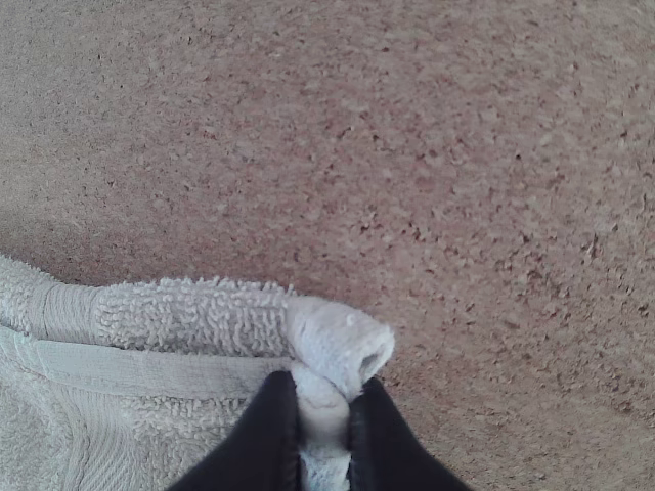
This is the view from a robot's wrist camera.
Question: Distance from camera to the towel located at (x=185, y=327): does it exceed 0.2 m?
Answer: Nope

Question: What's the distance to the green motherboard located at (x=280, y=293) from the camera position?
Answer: Green motherboard not found

